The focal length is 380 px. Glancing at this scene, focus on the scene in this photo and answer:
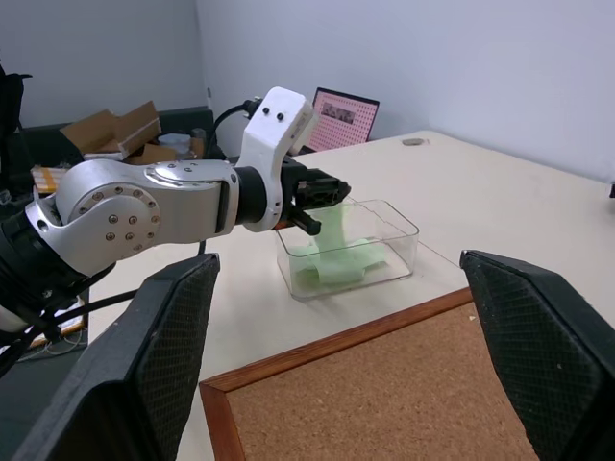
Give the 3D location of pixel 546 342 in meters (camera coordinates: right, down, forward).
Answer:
(0.044, 0.020, 0.068)

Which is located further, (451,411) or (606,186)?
(606,186)

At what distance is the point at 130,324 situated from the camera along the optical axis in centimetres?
6.5

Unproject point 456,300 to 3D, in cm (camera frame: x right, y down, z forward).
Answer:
(14.7, 6.6, 36.0)

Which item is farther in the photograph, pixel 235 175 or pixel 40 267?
pixel 235 175

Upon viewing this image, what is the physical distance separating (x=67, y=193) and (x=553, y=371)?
238 millimetres

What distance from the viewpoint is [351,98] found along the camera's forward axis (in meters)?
1.008

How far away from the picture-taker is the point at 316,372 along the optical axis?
0.295 m

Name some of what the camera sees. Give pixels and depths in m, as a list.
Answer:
- pale green note [335,228]: 0.425 m

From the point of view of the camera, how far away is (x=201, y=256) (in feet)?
0.325

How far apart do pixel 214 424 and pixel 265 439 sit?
38mm

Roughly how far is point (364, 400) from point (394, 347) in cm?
5.9

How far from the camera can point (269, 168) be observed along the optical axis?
28.4cm

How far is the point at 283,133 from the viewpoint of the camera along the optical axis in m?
0.272

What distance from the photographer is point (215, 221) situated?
0.906ft

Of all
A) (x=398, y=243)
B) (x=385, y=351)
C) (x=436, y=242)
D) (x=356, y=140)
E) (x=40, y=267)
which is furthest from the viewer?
(x=356, y=140)

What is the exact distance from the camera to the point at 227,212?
275mm

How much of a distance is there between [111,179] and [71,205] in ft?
0.085
